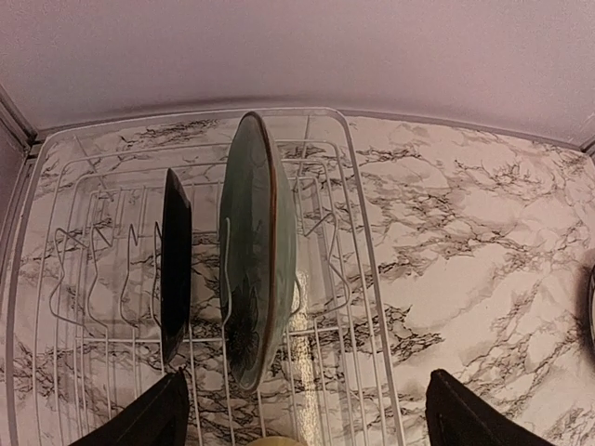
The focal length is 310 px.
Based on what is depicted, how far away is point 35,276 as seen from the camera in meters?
0.288

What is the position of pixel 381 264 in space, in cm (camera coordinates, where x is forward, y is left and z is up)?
(34.9, -8.9, -4.0)

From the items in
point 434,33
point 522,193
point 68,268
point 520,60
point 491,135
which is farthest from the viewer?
point 491,135

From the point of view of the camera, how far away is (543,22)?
28.2 cm

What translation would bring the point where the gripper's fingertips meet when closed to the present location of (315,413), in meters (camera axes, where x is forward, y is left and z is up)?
(0.183, -0.011, -0.130)

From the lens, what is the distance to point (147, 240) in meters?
0.327

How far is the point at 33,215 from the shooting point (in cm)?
31.7

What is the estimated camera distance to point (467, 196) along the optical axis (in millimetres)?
406

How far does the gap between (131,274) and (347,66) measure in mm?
375

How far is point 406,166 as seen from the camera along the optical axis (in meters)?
0.412

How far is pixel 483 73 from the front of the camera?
0.386 m

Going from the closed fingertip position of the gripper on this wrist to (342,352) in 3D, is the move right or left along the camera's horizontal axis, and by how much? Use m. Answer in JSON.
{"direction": "right", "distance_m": 0.036}

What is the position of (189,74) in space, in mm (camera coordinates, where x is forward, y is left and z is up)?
(368, 154, 207)

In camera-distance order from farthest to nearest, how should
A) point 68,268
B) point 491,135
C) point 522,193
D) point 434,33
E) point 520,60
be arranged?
point 491,135
point 522,193
point 520,60
point 434,33
point 68,268

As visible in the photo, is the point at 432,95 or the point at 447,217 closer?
the point at 447,217

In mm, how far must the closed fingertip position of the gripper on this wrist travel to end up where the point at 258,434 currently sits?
229

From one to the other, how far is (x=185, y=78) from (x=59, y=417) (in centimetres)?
45.1

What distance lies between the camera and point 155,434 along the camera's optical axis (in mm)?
70

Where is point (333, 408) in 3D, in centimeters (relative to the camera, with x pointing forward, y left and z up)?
(28.0, -3.0, -18.0)

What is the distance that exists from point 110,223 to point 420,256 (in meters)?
0.377

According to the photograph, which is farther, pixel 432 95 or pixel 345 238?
pixel 432 95

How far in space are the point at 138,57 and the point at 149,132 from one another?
0.353 ft

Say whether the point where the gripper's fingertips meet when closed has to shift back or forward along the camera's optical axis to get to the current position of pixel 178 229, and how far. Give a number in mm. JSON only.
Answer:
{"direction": "forward", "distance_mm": 110}

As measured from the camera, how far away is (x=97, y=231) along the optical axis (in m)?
0.323

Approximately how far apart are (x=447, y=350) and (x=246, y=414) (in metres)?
0.230

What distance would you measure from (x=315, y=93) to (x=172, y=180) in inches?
11.51
